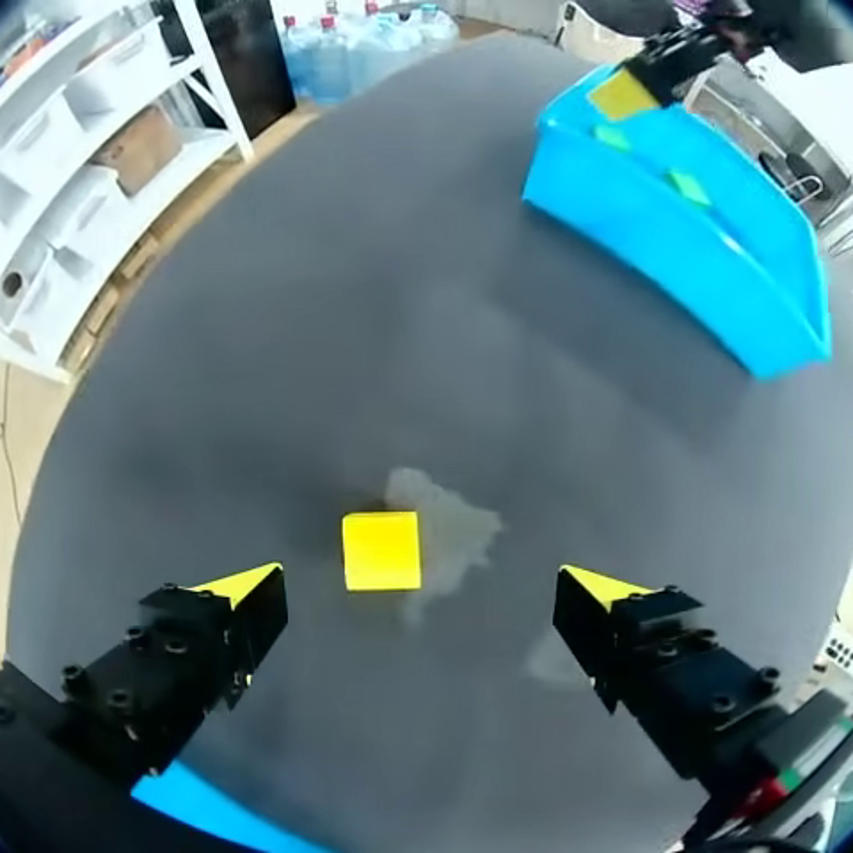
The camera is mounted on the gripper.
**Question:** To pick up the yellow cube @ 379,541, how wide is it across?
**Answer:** about 3.0 cm

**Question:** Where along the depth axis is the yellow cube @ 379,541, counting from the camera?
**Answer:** about 14.4 cm

